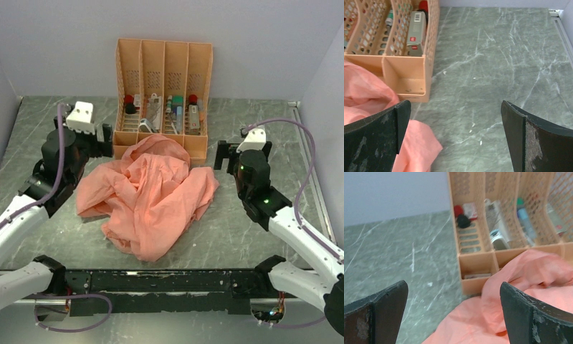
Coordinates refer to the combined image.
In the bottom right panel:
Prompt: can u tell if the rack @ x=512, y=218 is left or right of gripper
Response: right

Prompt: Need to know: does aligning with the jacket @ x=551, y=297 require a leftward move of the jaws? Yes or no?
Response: no

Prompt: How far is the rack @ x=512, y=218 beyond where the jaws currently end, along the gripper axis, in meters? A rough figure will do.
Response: 0.30m

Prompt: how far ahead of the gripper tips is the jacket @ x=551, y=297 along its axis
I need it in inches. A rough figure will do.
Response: 2in

